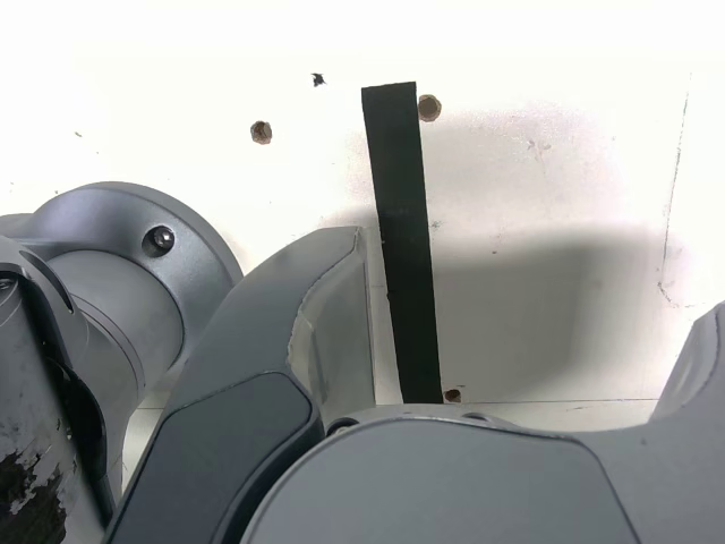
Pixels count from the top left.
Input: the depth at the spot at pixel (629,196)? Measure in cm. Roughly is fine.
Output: Somewhere near 17 centimeters.
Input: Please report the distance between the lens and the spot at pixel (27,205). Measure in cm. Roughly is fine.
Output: About 20 centimeters.
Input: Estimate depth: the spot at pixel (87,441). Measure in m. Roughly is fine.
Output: 0.14 meters.
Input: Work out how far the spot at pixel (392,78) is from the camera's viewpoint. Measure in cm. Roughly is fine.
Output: Close to 16 centimeters.
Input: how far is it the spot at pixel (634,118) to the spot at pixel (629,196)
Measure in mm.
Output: About 29 millimeters, straight-line.
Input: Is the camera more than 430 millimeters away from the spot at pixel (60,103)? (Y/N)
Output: N
